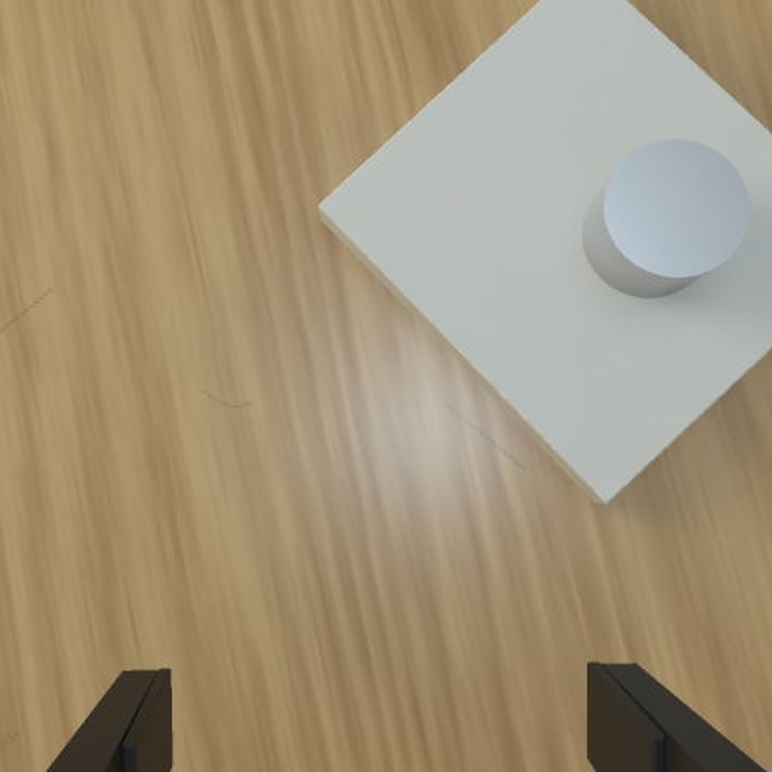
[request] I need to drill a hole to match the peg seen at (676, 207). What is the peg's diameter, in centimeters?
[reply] 3.3
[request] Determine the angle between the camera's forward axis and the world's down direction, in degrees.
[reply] 6
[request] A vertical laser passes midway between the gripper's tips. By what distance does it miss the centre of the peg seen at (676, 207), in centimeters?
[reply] 12.2
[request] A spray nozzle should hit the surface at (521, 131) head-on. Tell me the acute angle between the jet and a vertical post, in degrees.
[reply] 0
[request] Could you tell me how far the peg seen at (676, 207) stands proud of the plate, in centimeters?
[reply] 2.2
